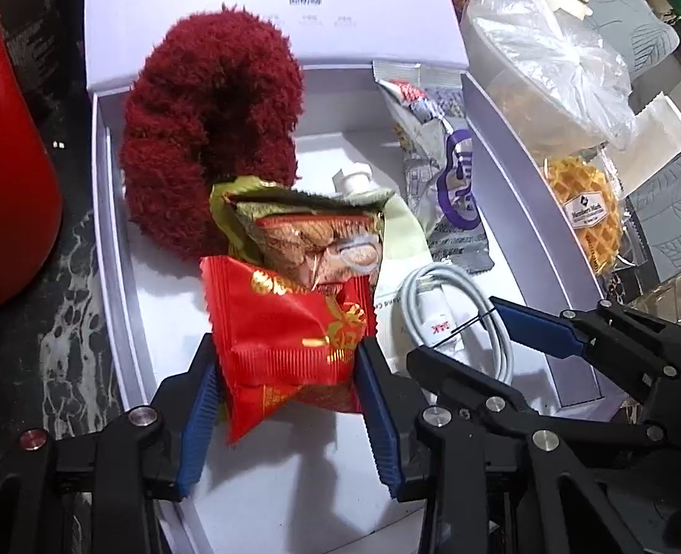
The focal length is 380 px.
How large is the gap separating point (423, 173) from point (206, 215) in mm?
124

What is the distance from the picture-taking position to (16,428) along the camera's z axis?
113 millimetres

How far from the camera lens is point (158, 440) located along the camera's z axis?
0.070 meters

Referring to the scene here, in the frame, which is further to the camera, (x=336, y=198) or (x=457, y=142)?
(x=457, y=142)

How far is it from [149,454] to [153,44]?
16.0 centimetres

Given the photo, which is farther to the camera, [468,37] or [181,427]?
[468,37]

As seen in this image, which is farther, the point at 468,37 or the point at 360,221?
the point at 468,37

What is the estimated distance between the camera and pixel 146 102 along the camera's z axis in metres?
0.111

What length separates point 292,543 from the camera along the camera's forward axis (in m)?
0.136

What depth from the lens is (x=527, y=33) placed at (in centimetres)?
19.4

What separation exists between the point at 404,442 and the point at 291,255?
0.075 metres

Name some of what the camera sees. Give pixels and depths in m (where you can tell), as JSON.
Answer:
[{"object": "green-brown snack packet", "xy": [317, 230], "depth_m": 0.134}, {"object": "red snack packet", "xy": [287, 322], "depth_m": 0.102}, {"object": "open lavender box", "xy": [287, 514], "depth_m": 0.140}, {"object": "dark red fuzzy scrunchie", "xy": [213, 137], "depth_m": 0.130}, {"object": "coiled white cable", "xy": [440, 316]}]

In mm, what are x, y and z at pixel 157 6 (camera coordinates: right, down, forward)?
(-80, -124, 125)

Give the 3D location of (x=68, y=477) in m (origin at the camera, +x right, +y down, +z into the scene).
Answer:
(-0.056, 0.046, 0.058)

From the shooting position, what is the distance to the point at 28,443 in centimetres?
5.6

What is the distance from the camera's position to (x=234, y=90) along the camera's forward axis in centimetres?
12.0

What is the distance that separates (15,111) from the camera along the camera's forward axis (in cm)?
9.3

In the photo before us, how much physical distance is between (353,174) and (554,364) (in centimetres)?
17.0
